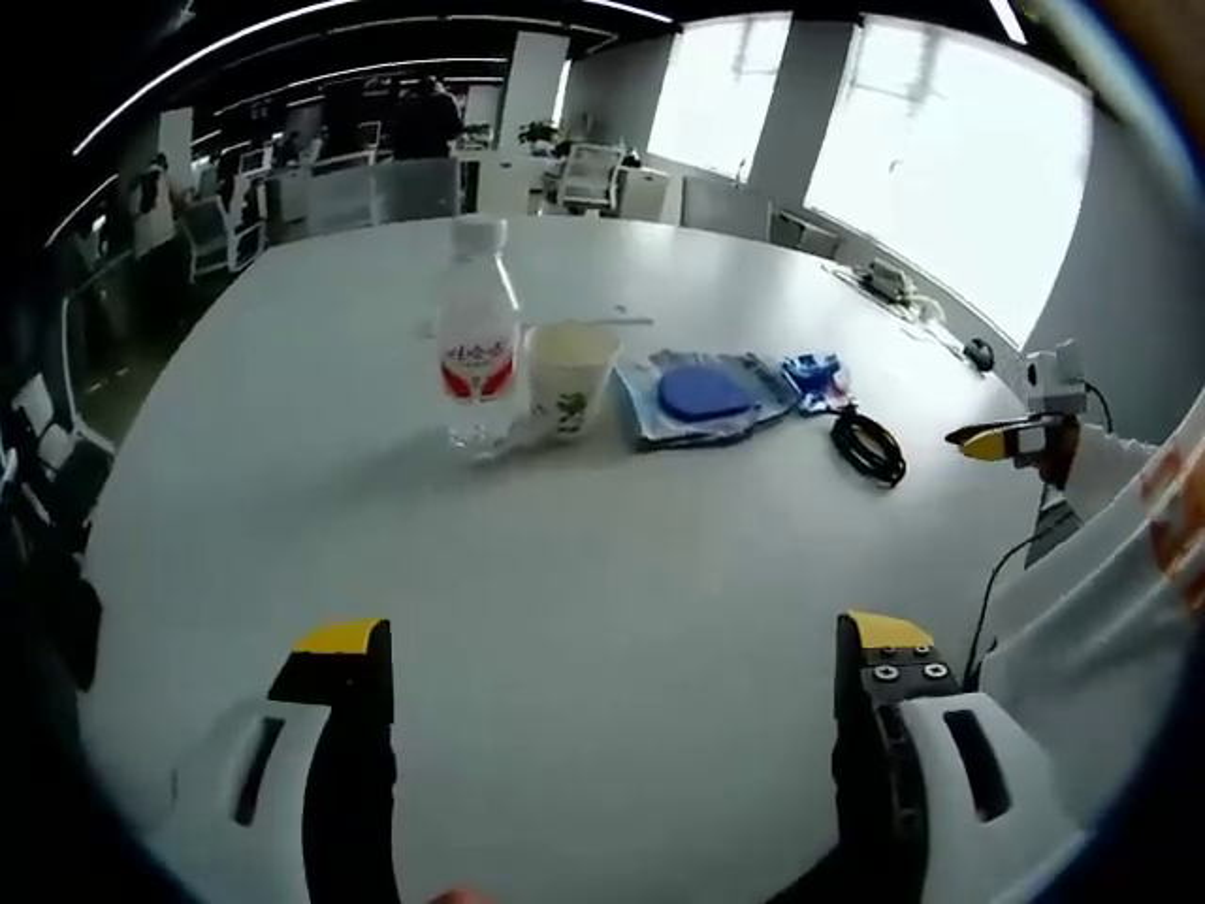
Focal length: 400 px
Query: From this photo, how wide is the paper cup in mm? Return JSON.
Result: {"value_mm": 56}
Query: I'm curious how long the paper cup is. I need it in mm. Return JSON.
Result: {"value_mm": 94}
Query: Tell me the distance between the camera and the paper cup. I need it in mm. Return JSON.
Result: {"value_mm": 296}
